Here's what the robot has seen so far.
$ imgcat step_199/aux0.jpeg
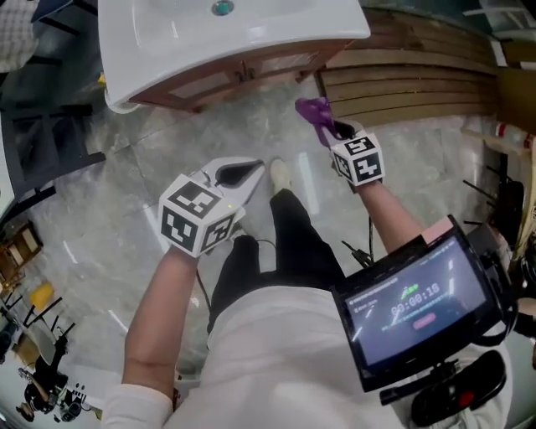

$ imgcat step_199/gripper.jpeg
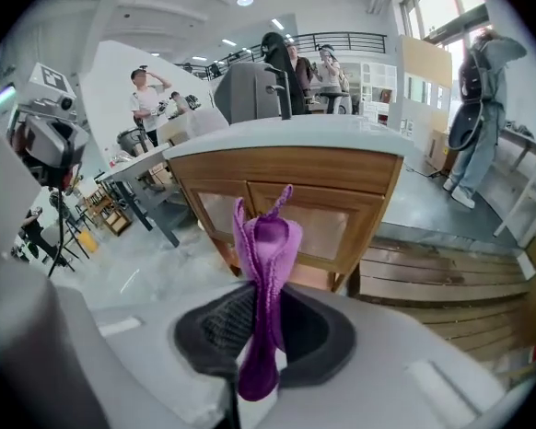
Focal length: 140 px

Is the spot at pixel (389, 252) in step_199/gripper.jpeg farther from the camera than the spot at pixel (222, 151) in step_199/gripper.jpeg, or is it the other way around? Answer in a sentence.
Comparing how far the spot at pixel (389, 252) in step_199/gripper.jpeg and the spot at pixel (222, 151) in step_199/gripper.jpeg are from the camera, the farther is the spot at pixel (389, 252) in step_199/gripper.jpeg.
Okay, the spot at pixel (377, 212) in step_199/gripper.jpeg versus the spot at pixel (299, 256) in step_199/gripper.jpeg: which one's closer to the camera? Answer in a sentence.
Weighing the spot at pixel (377, 212) in step_199/gripper.jpeg against the spot at pixel (299, 256) in step_199/gripper.jpeg for camera distance, the nearer is the spot at pixel (377, 212) in step_199/gripper.jpeg.
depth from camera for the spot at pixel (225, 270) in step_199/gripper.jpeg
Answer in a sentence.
The spot at pixel (225, 270) in step_199/gripper.jpeg appears at a camera distance of 91.5cm.
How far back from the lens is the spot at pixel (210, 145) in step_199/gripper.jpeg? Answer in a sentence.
The camera is separated from the spot at pixel (210, 145) in step_199/gripper.jpeg by 30.0cm.
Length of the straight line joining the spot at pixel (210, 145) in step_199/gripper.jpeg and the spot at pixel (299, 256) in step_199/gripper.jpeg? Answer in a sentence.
The actual distance between the spot at pixel (210, 145) in step_199/gripper.jpeg and the spot at pixel (299, 256) in step_199/gripper.jpeg is close to 41.0cm.
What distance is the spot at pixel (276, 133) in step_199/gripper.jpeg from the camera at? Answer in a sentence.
Looking through the camera, the spot at pixel (276, 133) in step_199/gripper.jpeg is about 22.7cm away.
